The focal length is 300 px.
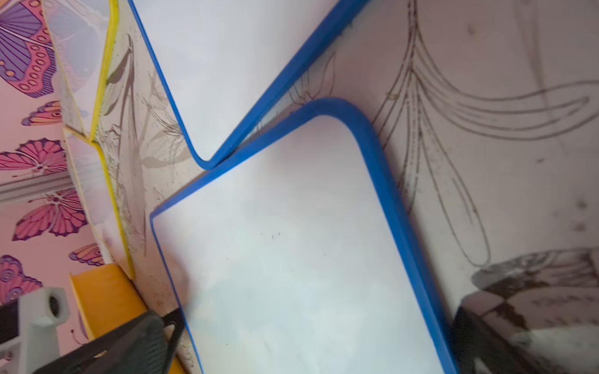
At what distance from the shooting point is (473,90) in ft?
0.247

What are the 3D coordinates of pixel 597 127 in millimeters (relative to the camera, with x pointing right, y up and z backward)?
(64, 12, -61)

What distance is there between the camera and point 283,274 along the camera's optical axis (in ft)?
0.553

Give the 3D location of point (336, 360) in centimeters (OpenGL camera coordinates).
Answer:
(1.9, -8.0, -15.4)

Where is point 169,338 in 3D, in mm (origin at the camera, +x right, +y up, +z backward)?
(-139, -150, -337)

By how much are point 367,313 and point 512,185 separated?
0.253 ft

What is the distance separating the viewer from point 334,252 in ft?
0.437

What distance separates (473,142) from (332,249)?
7.3 centimetres

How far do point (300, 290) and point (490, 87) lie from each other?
0.124 meters

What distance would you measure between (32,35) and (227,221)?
539mm

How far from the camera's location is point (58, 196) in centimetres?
81.3

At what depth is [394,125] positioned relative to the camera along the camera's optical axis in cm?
9.5

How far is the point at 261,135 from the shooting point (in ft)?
0.483

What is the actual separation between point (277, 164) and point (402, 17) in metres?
0.082

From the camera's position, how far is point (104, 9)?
265mm

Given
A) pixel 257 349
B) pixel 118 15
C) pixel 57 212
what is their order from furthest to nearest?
pixel 57 212 > pixel 118 15 > pixel 257 349

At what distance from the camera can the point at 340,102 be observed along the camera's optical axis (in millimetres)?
107

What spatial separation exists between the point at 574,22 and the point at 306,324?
0.155 meters

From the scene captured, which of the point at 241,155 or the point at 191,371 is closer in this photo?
the point at 241,155

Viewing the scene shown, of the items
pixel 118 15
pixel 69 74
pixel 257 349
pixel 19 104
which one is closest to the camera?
pixel 257 349

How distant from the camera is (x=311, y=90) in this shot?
116 millimetres

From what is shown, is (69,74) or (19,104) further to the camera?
(19,104)

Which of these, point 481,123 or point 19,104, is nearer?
point 481,123
